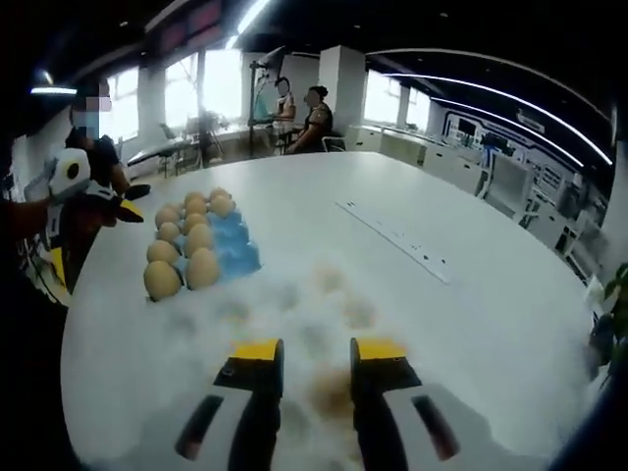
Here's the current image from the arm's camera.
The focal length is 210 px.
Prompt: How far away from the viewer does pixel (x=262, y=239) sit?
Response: 31.2 cm

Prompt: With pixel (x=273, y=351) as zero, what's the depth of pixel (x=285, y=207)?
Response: 32.3 cm

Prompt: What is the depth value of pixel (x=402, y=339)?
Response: 15.8 cm

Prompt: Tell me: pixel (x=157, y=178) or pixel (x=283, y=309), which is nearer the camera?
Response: Pixel (x=283, y=309)

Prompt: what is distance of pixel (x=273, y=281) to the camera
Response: 20.5 cm

